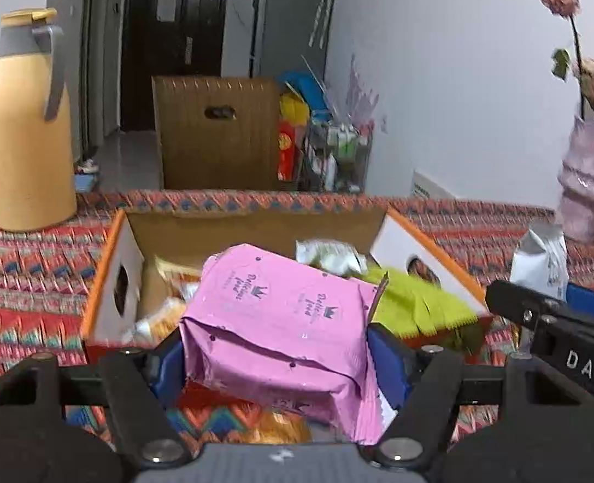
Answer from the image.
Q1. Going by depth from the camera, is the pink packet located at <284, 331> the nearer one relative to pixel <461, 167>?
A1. Yes

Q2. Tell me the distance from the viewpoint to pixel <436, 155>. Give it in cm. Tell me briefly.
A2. The estimated depth of pixel <436, 155> from the camera is 147.9 cm.

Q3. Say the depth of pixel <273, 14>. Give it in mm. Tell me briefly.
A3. The range from the camera to pixel <273, 14> is 2616 mm.

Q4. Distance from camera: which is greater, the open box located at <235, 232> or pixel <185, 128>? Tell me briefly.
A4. Of the two, the open box located at <235, 232> and pixel <185, 128>, the farther is pixel <185, 128>.

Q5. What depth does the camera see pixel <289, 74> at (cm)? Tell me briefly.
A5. From the lens, pixel <289, 74> is about 276.4 cm away.

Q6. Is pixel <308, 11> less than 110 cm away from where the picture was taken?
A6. No

